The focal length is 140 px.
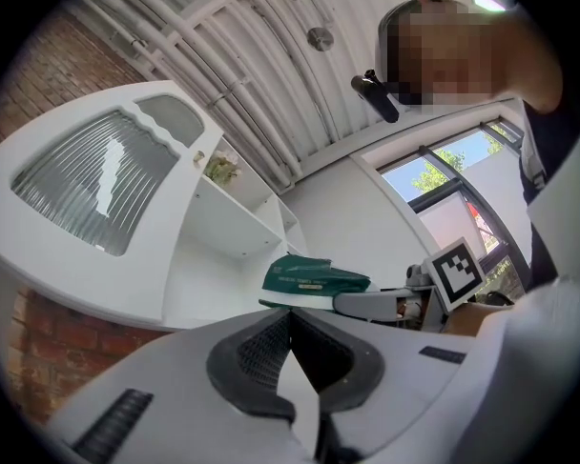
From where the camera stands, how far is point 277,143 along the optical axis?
3.722 feet

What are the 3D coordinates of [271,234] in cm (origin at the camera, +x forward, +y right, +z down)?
(56.5, -7.4, 1.1)

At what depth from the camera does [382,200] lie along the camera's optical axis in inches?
44.07

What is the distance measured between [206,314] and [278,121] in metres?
1.729

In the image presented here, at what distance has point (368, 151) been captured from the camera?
1.439 meters

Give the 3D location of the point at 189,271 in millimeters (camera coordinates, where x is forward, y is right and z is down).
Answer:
(412, -333, 129)

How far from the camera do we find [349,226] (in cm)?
116.8

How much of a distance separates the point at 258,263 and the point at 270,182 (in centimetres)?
108.3

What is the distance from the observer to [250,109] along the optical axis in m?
0.875

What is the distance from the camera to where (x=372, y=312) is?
0.136m

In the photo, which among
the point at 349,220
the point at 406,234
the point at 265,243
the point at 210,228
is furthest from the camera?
the point at 349,220

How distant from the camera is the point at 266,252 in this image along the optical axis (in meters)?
0.616

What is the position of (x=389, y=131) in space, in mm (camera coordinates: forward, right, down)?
(1320, 1200, -1224)

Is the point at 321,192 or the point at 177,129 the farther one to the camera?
the point at 321,192

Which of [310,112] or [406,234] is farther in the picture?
[310,112]

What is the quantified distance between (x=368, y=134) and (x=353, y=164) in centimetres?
45.7

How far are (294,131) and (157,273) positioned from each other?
177.7 cm

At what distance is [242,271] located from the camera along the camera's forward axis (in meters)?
0.635

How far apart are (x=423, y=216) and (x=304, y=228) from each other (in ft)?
4.010

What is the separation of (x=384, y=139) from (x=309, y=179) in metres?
1.080

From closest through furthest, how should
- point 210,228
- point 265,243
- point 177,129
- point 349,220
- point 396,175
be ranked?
point 177,129 → point 210,228 → point 265,243 → point 349,220 → point 396,175

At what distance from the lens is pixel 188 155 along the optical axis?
0.893 ft

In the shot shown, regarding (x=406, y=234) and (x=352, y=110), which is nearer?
(x=406, y=234)
